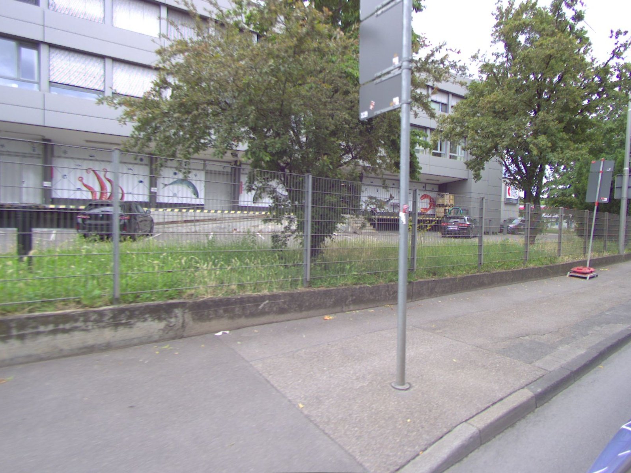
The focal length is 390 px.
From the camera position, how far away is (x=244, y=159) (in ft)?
17.7

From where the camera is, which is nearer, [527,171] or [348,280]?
[348,280]

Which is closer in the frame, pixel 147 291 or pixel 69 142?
pixel 147 291

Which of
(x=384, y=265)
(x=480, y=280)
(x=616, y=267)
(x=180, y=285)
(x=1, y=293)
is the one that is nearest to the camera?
(x=1, y=293)

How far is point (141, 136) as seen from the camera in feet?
20.9

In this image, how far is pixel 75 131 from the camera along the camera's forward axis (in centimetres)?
1852

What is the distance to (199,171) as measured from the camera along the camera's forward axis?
78.0 feet

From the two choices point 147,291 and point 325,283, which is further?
point 325,283

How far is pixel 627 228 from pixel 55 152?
1048 inches

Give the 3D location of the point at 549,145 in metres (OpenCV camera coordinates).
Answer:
(8.06, -3.01, 13.34)

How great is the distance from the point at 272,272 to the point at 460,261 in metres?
4.94

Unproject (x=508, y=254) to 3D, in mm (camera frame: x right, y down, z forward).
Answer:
(5235, 454, 10545)

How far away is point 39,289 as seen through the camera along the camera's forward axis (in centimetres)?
372

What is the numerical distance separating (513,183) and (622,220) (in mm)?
5336

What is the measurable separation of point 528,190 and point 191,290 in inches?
552

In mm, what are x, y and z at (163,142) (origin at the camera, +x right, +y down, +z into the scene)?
(-2414, -1440, 6257)

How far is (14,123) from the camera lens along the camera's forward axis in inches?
671

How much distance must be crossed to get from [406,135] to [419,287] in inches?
164

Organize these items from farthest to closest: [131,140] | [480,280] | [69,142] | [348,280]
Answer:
[69,142] > [480,280] > [131,140] > [348,280]

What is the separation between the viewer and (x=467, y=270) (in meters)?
8.15

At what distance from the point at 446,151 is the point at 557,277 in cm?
2272

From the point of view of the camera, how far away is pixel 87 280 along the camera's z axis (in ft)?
13.0

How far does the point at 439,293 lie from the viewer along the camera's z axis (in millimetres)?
7435
